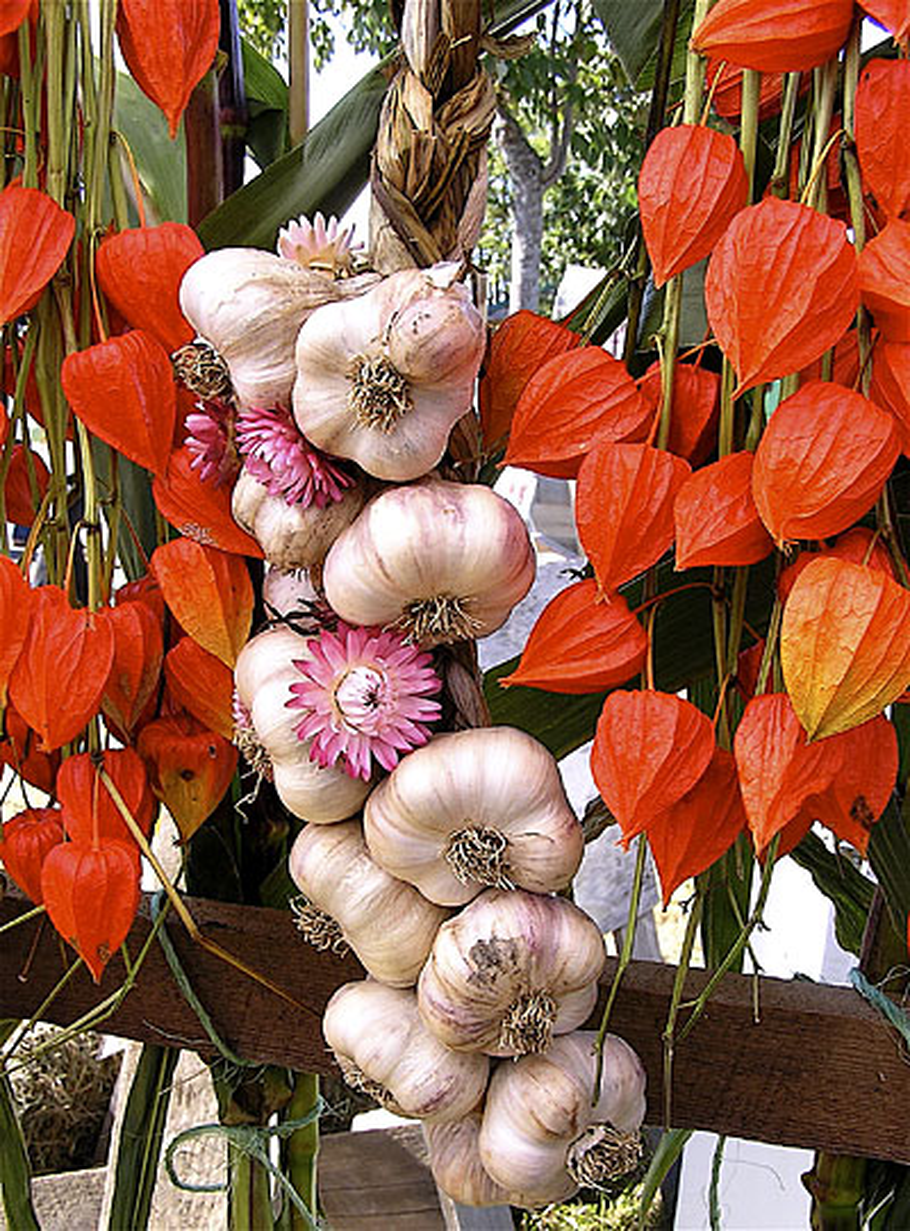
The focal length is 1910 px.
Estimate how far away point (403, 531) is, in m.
0.59
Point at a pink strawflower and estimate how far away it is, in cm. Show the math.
Pixel: (365, 699)
Edge pixels: (344, 770), (385, 631)
Apparent span = √((385 - 344)² + (770 - 631)²) = 145 px
True span ≈ 4.6 cm
Depth = focal length × true span / apparent span = 1910 × 4.6 / 145 = 60.6 cm
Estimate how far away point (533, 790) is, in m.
0.60
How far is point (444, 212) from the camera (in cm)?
62.0
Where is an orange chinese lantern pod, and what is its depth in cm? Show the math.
Pixel: (781, 290)
Edge pixels: (751, 387), (801, 205)
Apparent span = √((801 - 751)² + (387 - 205)²) = 189 px
True span ≈ 5.4 cm
Depth = focal length × true span / apparent span = 1910 × 5.4 / 189 = 54.6 cm
